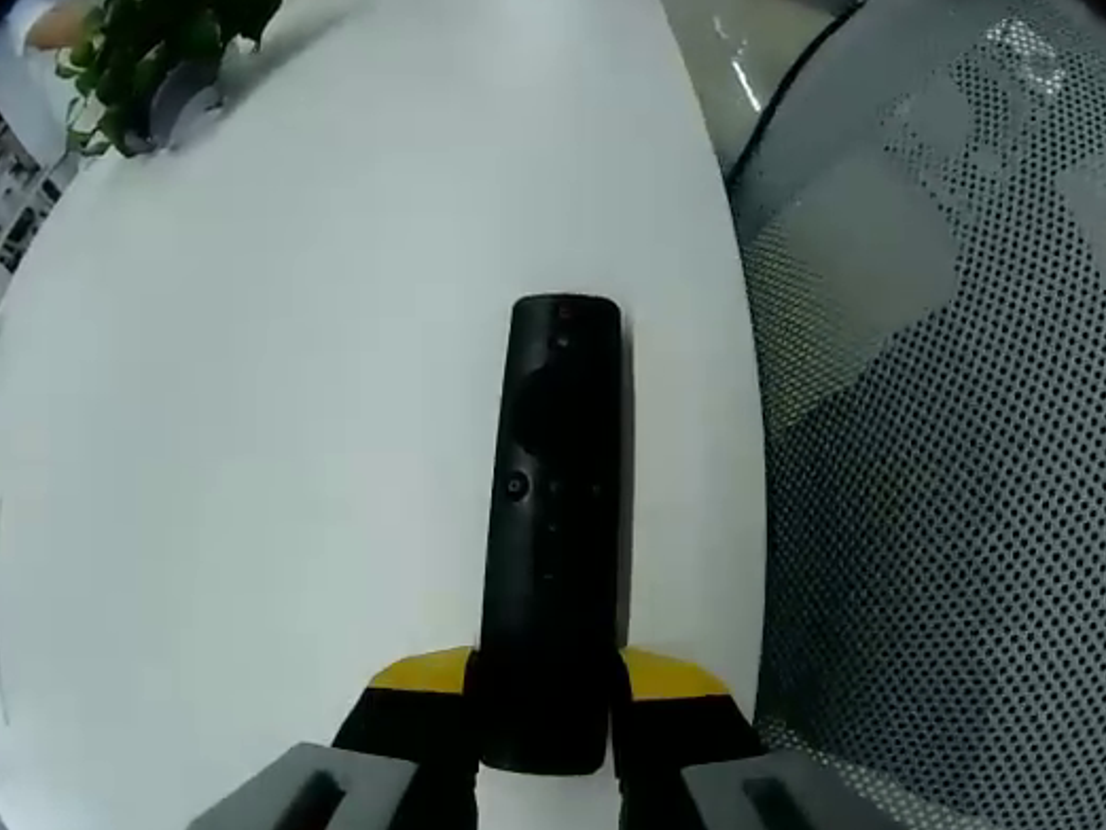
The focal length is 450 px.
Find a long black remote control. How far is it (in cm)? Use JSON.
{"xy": [543, 672], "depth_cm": 9.9}
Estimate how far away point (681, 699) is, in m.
0.07
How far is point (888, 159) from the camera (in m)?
0.11
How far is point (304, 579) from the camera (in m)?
0.13
